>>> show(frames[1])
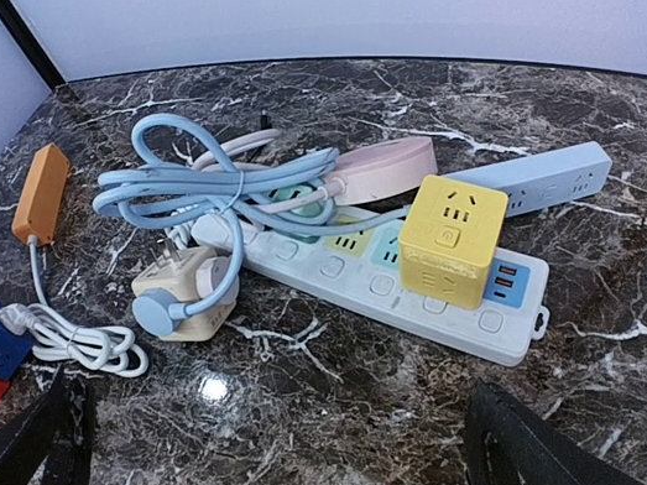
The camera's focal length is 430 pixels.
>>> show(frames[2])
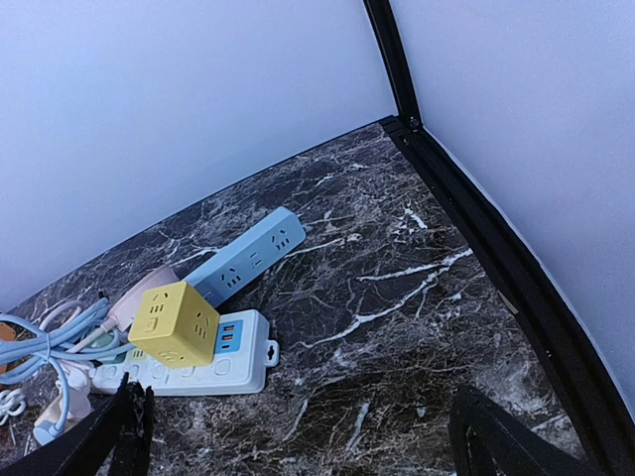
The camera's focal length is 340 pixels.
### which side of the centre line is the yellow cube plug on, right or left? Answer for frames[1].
Right.

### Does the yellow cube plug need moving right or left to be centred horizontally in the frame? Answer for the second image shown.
Right.

